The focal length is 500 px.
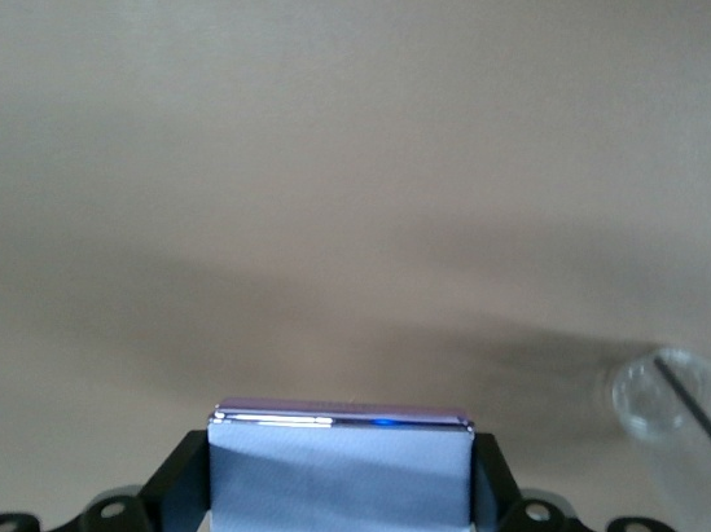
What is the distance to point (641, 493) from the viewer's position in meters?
0.33

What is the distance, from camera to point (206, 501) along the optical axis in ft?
0.48

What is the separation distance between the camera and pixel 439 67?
0.28m

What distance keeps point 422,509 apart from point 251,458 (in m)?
0.05

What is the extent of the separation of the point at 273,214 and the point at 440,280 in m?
0.11

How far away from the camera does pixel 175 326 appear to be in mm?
336

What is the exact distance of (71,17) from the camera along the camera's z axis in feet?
0.96

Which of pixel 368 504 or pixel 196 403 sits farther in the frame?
pixel 196 403

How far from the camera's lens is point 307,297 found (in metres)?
0.32

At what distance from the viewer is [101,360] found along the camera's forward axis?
350mm

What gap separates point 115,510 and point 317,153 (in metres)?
0.22

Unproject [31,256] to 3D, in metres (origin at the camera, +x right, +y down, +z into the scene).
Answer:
(-0.212, -0.006, 0.336)

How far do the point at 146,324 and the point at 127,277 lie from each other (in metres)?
0.03

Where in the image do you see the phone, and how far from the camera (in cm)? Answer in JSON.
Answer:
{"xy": [339, 480], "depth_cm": 14.3}

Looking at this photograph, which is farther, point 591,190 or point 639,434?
point 639,434

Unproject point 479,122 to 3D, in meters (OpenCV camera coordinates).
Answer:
(0.070, -0.081, 0.280)

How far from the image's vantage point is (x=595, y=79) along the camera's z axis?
0.27m

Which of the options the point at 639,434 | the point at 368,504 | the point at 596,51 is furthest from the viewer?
the point at 639,434
